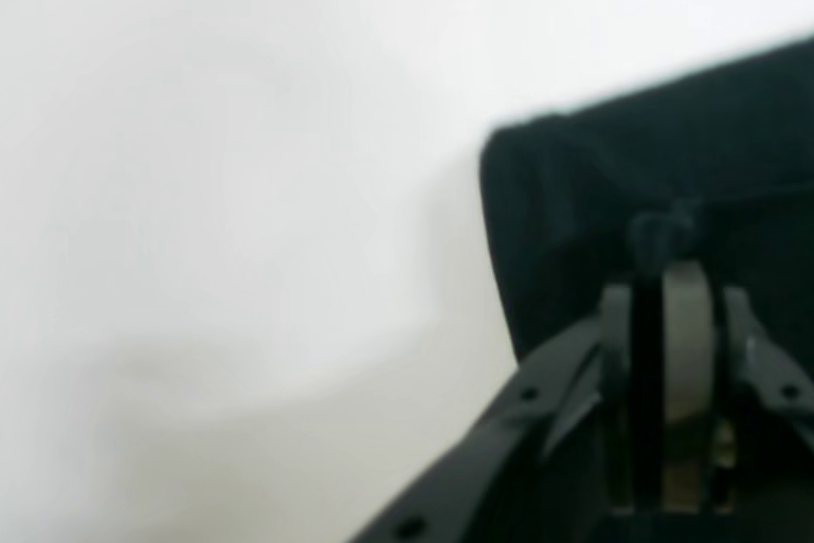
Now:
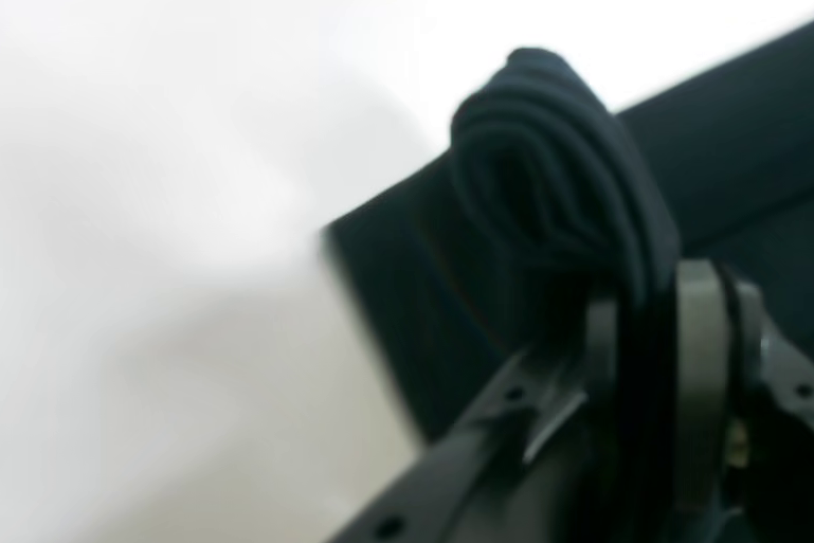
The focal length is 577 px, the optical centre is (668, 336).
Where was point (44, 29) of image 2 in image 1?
out of view
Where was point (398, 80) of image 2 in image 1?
out of view
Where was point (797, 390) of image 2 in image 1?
on the gripper
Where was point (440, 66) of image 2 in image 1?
out of view
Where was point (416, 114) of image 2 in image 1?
out of view
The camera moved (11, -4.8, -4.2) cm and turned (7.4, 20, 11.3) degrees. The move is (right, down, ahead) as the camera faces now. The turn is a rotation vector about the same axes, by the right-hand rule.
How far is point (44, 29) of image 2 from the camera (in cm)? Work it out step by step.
Same point in image 1: out of view, so can't triangulate
Depth by eye ≈ 17.0 cm
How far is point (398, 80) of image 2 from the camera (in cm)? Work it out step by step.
Same point in image 1: out of view, so can't triangulate
Depth by eye ≈ 17.9 cm
